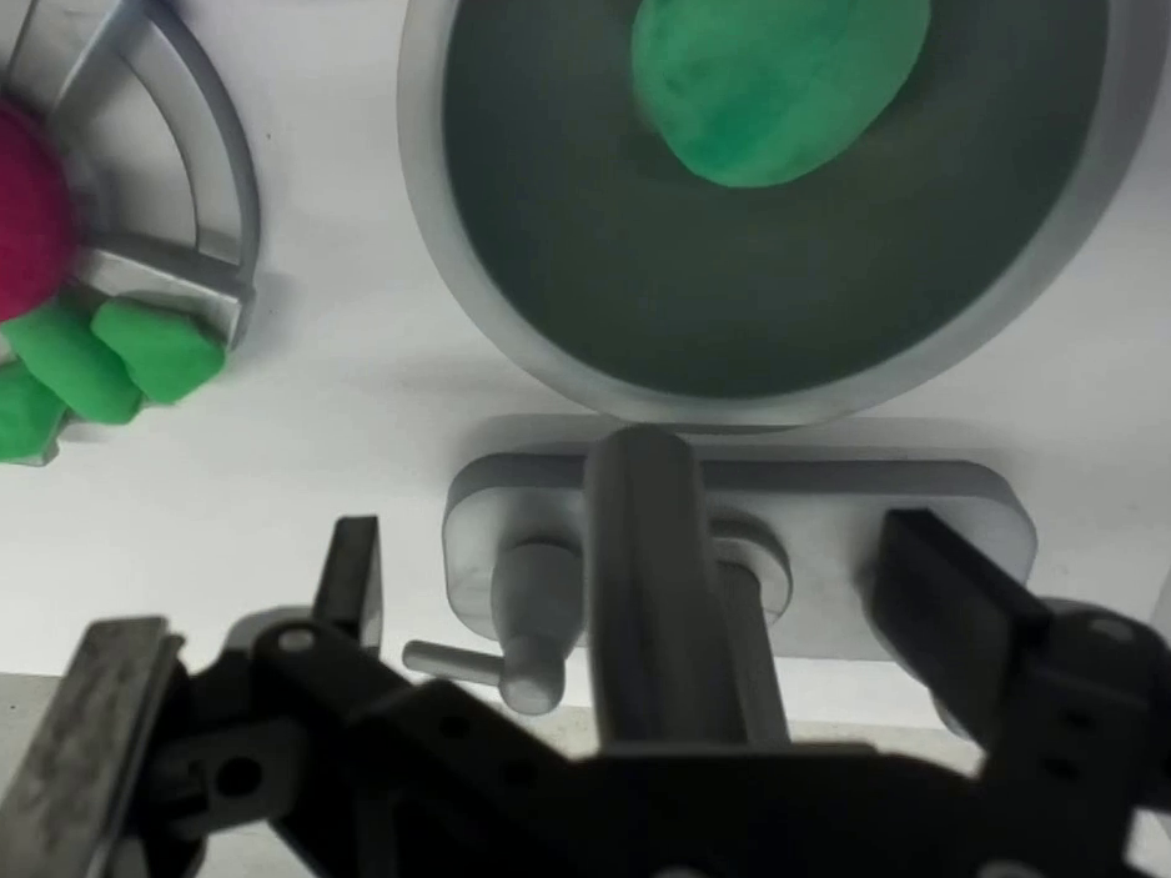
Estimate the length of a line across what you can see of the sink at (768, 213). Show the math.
Actual span ≈ 15.2 cm
Edges: (413, 213), (1104, 213)
Span in the image = 1104 - 413 = 691 px
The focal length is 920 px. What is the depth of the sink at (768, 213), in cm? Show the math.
Depth = focal length · actual span / span in the image = 920 · 15.2 / 691 = 20.2 cm
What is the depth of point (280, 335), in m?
0.254
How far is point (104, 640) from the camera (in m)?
0.111
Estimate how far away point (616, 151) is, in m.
0.215
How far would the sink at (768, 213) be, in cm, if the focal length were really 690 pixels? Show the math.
Depth = focal length · actual span / span in the image = 690 · 15.2 / 691 = 15.2 cm
